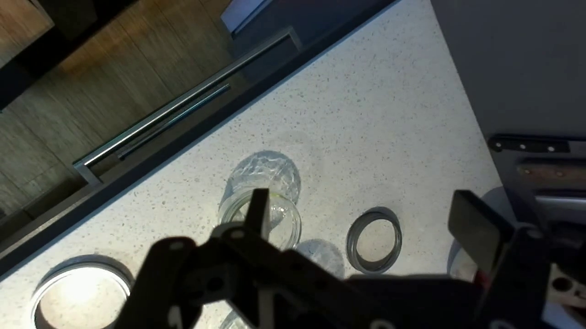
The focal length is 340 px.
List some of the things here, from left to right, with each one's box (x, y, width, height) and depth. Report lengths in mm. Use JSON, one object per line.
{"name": "round metal lid", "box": [29, 255, 103, 74], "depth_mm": 324}
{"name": "clear glass jar", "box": [218, 151, 83, 99], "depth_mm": 400}
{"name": "black ring", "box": [346, 207, 56, 67], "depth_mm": 483}
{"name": "brown handled knife", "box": [517, 162, 69, 22], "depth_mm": 493}

